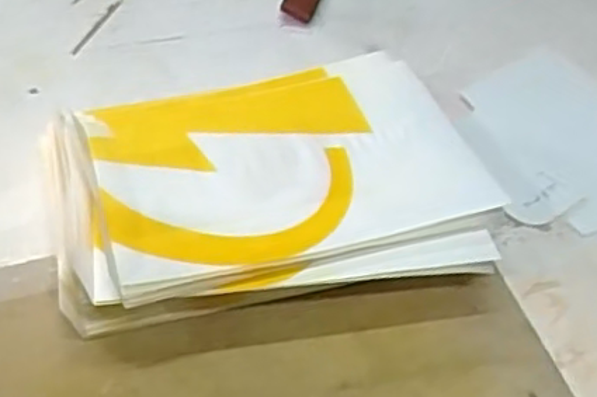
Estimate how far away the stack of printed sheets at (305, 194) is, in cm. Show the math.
Endpoints: (54, 251), (493, 176)
Actual size ≈ 21.6 cm
Apparent size = sqrt((493 - 54)^2 + (251 - 176)^2) = 445 px
Focal length ≈ 800 px
Depth = focal length * actual size / apparent size = 800 * 21.6 / 445 = 38.8 cm
